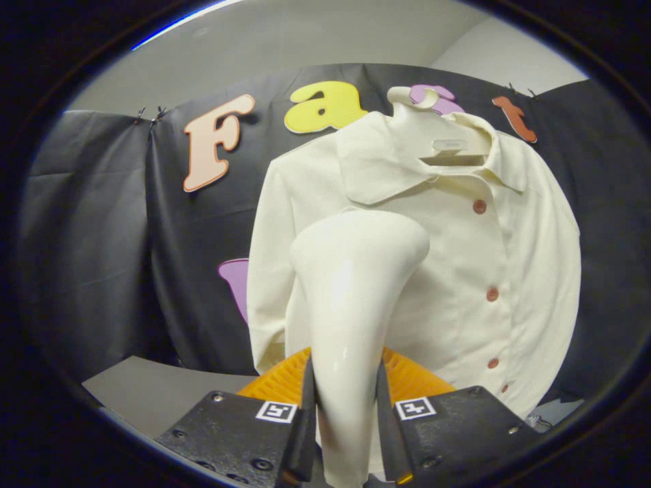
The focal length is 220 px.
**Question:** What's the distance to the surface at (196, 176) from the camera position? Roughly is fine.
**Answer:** 54 centimetres

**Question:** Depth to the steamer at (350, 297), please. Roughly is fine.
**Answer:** 11 centimetres

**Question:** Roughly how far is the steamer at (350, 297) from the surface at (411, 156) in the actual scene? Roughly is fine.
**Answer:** 16 centimetres

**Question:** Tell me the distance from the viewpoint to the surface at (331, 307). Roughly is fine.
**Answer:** 11 centimetres

